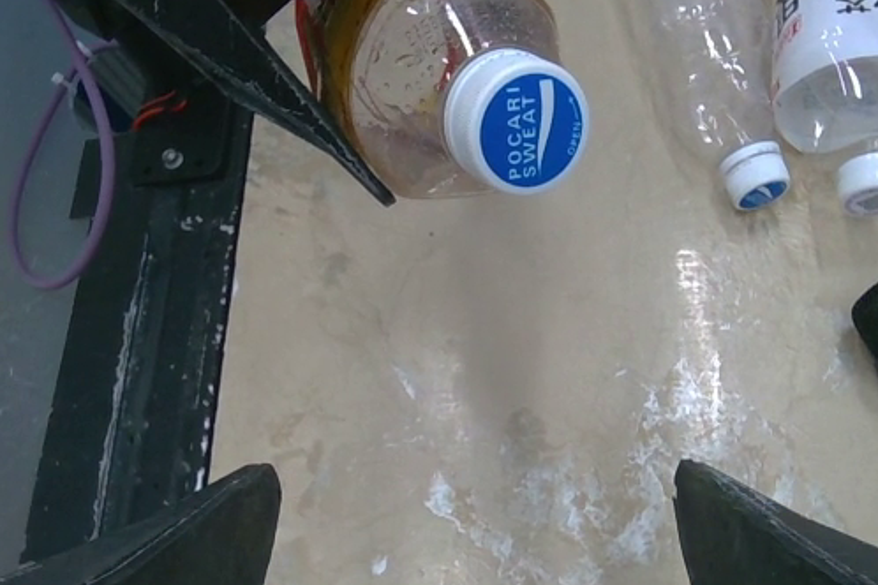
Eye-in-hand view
(1) Looking at the picture, what's the actual width of the white cap near (519, 111)?
Solution: 1.3 in
(2) Estimate the distance from the camera to the bottle near (875, 41).
Solution: 12.3 in
